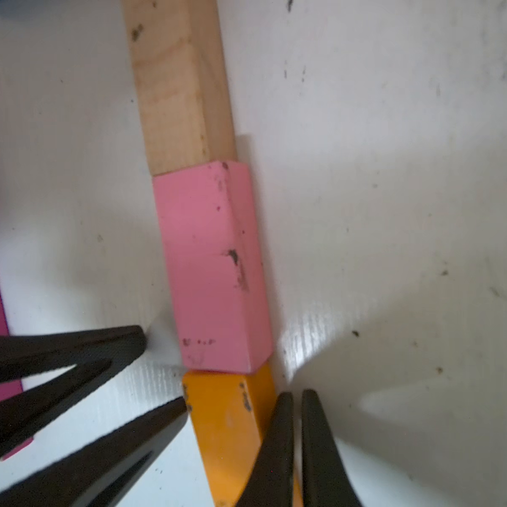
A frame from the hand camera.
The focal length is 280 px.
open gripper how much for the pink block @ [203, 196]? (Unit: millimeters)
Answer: About 30mm.
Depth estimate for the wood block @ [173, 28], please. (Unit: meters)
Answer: Roughly 0.081m from the viewpoint.
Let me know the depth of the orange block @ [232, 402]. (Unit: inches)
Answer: 3.4in from the camera.
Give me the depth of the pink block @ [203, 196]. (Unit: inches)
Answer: The camera is 3.3in from the pink block @ [203, 196].
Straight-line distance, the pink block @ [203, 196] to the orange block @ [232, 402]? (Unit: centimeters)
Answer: Looks like 5.9cm.
